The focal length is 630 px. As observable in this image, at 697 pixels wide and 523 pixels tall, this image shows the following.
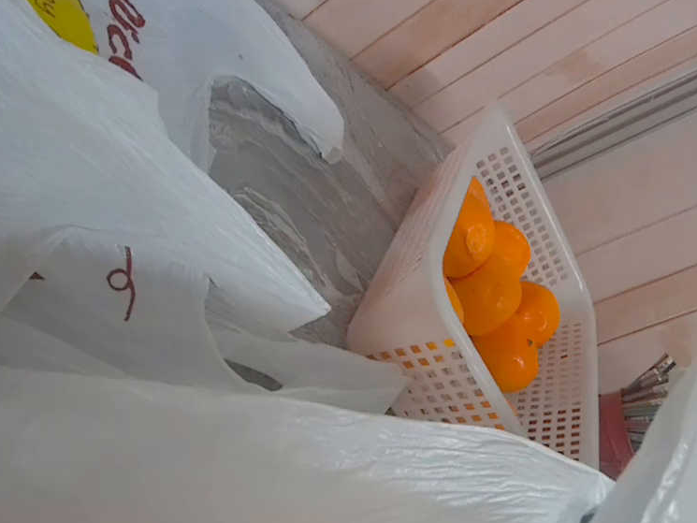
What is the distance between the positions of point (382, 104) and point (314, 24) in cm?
8.9

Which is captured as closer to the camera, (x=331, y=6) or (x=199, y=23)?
(x=199, y=23)

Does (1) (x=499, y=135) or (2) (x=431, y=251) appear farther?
(1) (x=499, y=135)

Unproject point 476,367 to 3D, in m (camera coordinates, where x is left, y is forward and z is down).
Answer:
(-0.080, 0.378, 0.061)

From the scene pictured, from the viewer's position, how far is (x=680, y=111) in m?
0.774

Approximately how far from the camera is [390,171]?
24.32 inches

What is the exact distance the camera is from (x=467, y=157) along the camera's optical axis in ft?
1.751

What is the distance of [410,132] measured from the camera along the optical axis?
27.56 inches

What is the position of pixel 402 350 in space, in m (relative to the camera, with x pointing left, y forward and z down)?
(-0.038, 0.417, 0.056)

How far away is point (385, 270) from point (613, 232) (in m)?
0.470

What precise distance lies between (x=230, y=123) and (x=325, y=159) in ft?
0.318

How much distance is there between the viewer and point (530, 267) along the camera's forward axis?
69.3 cm

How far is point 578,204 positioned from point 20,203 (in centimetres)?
73.8

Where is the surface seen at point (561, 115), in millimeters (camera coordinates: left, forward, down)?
(-283, 808, -181)

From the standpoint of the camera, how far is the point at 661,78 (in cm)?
76.8

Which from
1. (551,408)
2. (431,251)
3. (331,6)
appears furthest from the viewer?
(331,6)

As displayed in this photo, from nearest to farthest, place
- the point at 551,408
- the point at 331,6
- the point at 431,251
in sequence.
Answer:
the point at 431,251 → the point at 551,408 → the point at 331,6

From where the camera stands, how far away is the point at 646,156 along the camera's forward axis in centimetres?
80.9

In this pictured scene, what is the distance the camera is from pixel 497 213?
2.191ft

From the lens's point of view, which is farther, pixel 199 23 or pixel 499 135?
pixel 499 135

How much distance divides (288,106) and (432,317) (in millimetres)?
197

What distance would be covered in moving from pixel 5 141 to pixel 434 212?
0.284m

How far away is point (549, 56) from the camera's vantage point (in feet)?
2.342
